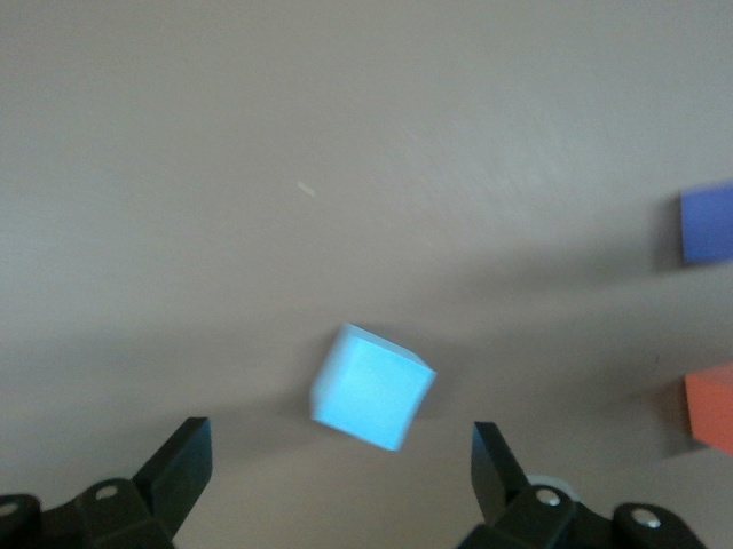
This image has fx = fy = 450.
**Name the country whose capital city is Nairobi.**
Kenya

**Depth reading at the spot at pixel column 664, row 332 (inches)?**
14.9

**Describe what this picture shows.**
Three coloured blocks, one light blue, one darker blue and one orange-red, sit on a plain greyish surface, with two black gripper fingers at the bottom edge.

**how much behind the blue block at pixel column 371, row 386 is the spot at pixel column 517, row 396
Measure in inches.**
2.8

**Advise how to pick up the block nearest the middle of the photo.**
Turn the gripper to line up with two opposite sides of the block, then close it gently.

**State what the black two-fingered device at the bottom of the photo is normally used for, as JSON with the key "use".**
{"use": "gripping and picking up objects"}

